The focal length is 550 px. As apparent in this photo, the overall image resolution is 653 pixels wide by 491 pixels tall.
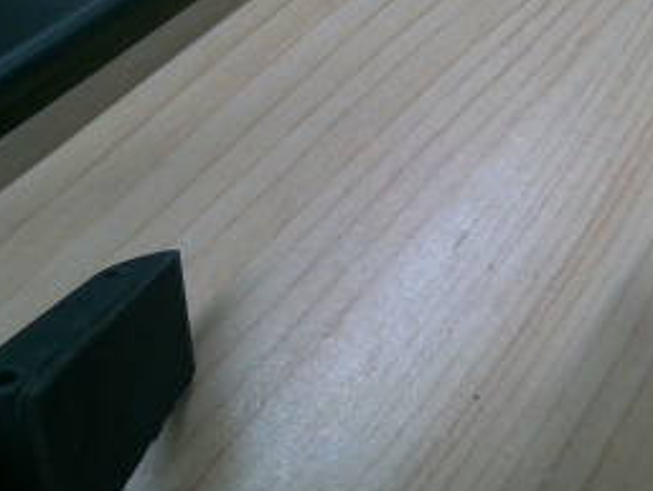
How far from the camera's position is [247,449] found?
117 millimetres

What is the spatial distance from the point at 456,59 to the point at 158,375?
4.73 inches

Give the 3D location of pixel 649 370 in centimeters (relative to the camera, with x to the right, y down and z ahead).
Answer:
(7.1, 2.7, 11.3)

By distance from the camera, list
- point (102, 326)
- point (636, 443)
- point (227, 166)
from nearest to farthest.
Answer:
1. point (102, 326)
2. point (636, 443)
3. point (227, 166)

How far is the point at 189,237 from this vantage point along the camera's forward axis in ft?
0.460

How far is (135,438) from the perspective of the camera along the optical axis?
7.9cm

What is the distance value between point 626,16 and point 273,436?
15.5 cm

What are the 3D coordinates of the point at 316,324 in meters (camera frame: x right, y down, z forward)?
(-0.002, 0.018, 0.127)

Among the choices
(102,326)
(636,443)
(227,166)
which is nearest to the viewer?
(102,326)

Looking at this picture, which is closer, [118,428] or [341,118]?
[118,428]

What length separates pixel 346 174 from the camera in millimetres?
143

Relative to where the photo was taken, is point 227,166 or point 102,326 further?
point 227,166

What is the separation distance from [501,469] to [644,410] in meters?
0.033

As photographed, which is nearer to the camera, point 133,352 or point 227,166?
point 133,352

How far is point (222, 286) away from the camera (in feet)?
0.438

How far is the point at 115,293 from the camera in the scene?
0.254 feet

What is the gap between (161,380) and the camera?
84 millimetres

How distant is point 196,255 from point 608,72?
12.3 cm

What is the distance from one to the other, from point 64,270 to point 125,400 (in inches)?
2.92

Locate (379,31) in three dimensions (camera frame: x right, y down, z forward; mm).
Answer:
(16, -64, 164)

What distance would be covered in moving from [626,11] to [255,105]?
116mm

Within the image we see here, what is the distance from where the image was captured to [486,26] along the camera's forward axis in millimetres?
161

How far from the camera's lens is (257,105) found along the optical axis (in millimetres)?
156
